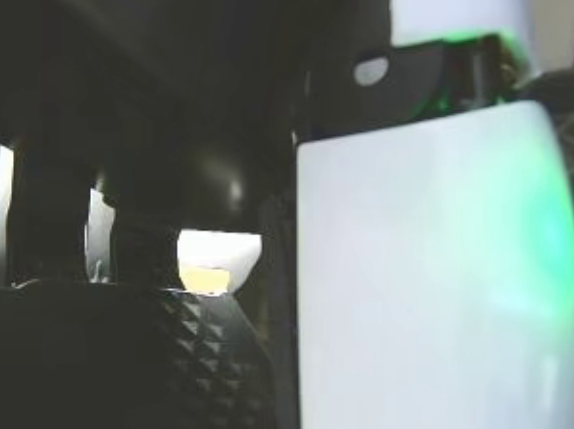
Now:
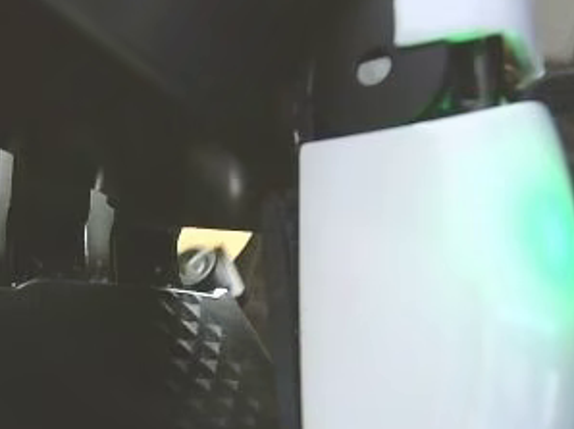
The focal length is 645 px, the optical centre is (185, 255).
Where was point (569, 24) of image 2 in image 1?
[566, 38]
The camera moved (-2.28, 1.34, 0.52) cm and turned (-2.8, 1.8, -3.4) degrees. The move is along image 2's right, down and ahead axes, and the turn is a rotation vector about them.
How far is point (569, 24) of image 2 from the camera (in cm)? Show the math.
Same point in image 1: (566, 38)
Lens distortion: too large to triangulate
Depth by eye: about 153.1 cm
